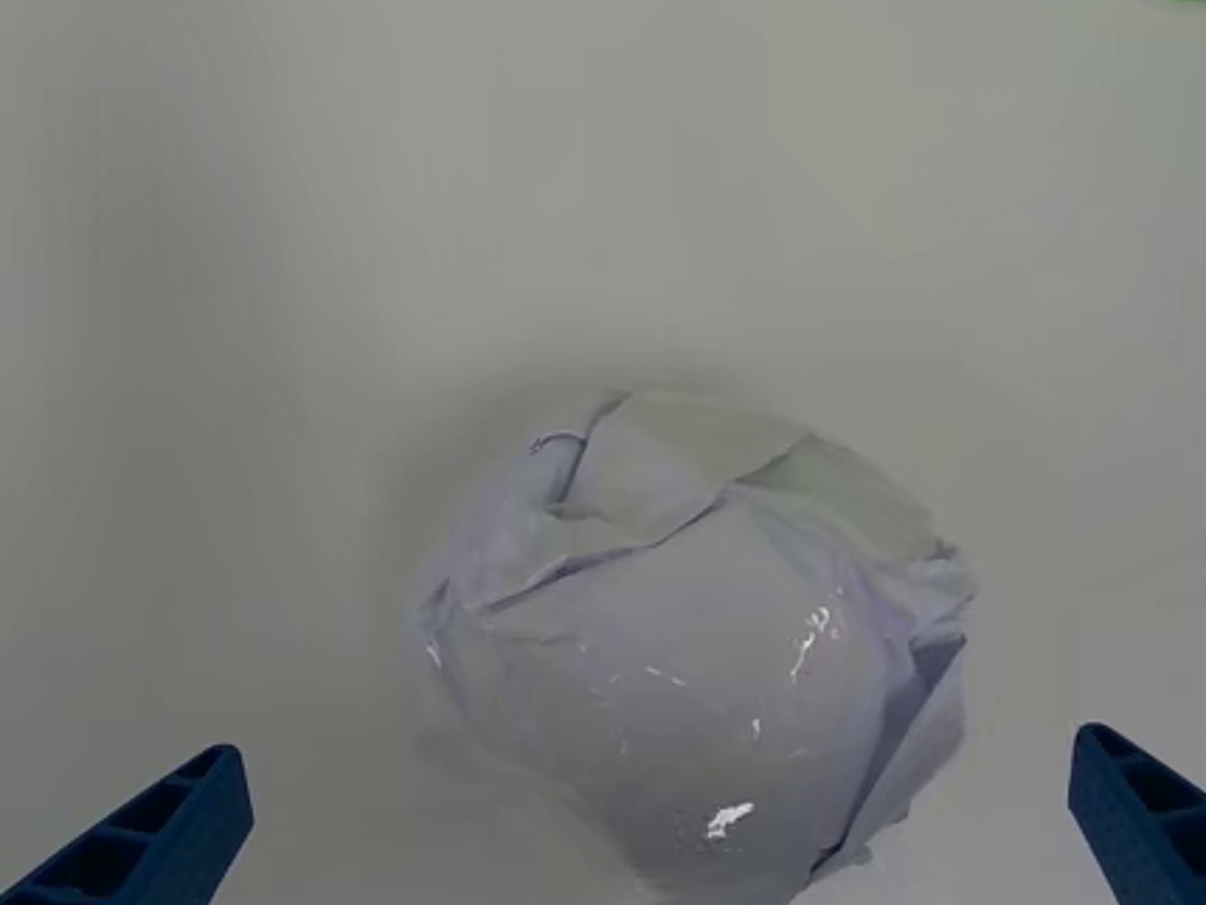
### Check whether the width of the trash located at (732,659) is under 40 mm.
No.

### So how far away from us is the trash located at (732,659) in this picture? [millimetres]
131 mm.

